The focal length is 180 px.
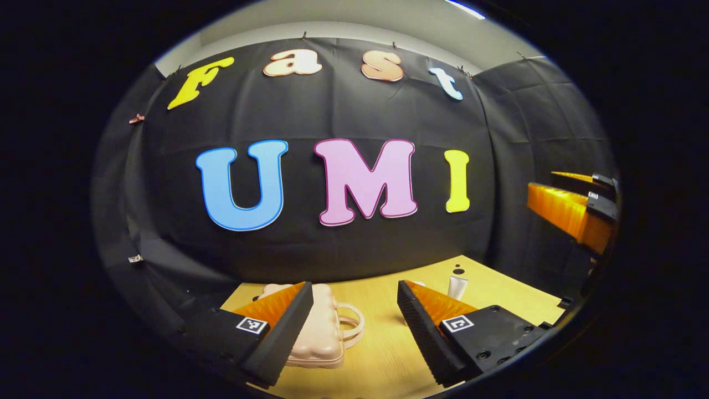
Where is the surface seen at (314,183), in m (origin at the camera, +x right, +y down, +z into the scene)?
(-0.147, -0.075, 0.592)

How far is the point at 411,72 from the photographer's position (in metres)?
0.67

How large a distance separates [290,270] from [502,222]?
1.12m

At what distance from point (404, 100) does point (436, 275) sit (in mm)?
863

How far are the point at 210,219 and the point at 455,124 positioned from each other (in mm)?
1216

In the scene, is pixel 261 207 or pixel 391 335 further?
pixel 261 207

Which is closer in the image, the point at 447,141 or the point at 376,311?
the point at 376,311

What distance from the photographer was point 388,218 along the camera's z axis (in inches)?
26.40

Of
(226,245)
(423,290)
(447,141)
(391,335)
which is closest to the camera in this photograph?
(423,290)

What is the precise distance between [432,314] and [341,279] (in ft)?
2.21

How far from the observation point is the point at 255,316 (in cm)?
7.4

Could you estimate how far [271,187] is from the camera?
55.4cm

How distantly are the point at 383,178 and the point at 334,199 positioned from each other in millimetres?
196

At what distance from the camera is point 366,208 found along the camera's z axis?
0.64 meters

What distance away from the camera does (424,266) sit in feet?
2.42

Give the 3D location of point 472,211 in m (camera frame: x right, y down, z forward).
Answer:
(0.578, 0.047, 0.781)

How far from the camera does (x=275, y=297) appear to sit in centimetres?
10.6

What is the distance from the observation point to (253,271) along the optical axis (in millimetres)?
609

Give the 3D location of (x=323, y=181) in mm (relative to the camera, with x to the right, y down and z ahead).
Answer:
(-119, -83, 597)

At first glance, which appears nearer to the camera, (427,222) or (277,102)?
(277,102)

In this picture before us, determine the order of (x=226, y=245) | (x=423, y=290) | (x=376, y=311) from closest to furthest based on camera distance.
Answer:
(x=423, y=290)
(x=376, y=311)
(x=226, y=245)

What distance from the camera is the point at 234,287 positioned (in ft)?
2.00

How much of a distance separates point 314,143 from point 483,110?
1135mm
